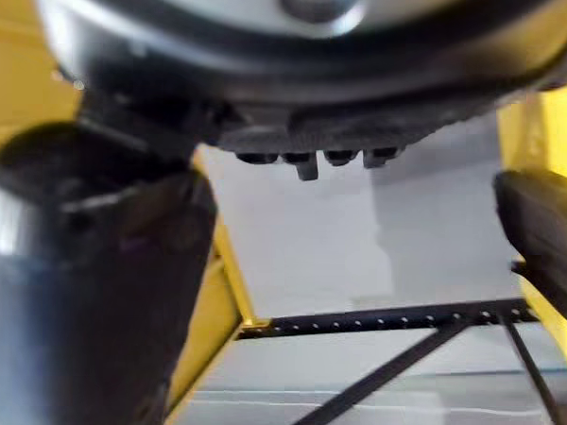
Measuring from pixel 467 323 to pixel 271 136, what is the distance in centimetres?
71.1

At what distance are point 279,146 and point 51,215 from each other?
51 millimetres

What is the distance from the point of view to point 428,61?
4.8 centimetres

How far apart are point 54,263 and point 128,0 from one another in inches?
1.59

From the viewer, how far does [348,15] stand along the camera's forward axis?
0.147ft

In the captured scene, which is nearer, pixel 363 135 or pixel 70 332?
pixel 70 332

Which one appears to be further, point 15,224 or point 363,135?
point 363,135

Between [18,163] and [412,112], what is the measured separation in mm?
66

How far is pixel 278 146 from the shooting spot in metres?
0.077

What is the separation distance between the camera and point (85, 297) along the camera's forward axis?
44 mm

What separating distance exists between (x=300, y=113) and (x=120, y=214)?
0.037 meters

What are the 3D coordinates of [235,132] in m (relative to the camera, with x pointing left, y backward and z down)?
(0.011, -0.065, -0.018)

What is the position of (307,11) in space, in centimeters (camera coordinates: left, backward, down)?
(-0.4, -4.5, -3.1)

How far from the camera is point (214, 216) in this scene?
0.066m

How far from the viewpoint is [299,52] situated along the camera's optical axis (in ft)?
0.155

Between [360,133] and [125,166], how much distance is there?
5.0 centimetres

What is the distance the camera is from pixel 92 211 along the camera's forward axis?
0.042 meters

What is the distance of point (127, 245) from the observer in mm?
47

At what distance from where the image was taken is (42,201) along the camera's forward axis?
38 mm

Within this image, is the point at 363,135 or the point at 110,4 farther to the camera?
the point at 363,135

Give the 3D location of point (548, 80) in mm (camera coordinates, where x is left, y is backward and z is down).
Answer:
(-54, -56, -27)
